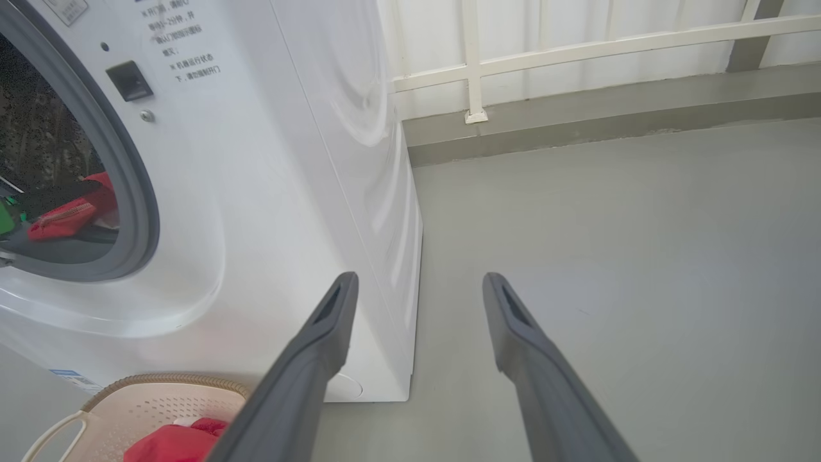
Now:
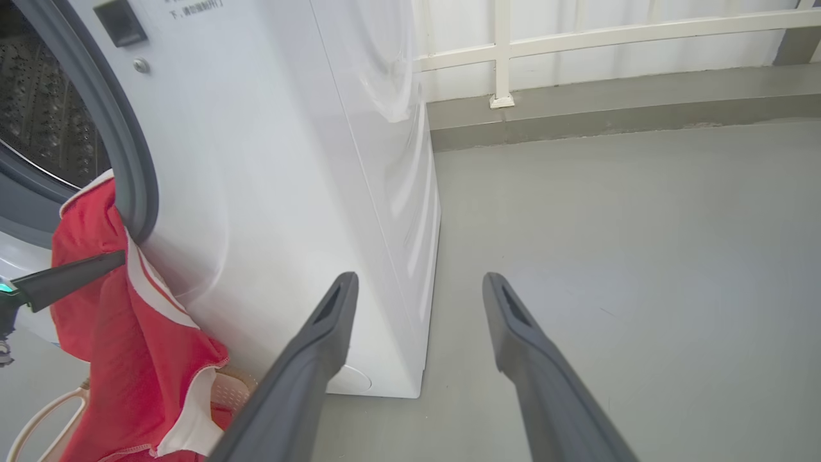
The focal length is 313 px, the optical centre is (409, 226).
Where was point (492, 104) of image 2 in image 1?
[467, 119]
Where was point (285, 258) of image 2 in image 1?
[277, 274]
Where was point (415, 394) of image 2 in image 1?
[405, 397]
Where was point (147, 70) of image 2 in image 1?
[153, 120]
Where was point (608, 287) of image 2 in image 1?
[579, 287]
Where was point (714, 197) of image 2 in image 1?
[675, 198]
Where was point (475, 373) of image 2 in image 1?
[460, 374]
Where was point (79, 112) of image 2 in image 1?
[72, 146]
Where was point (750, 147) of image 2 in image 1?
[707, 149]
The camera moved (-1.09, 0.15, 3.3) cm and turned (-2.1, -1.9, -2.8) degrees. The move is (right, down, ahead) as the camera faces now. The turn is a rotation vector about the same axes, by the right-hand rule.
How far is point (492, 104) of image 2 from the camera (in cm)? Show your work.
Match in image 1: (467, 119)
Lens distortion: small
Without the rotation = (467, 119) rotated by (2.1, 1.9, 2.8) degrees = (484, 109)
Parallax in x = 484 - 492 = -8 px, too small to triangulate
Depth ≈ 83.4 cm
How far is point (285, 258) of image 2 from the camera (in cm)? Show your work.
Match in image 1: (277, 274)
Lens distortion: small
Without the rotation = (277, 274) rotated by (2.1, 1.9, 2.8) degrees = (288, 256)
Parallax in x = 288 - 285 = 3 px, too small to triangulate
Depth ≈ 22.8 cm
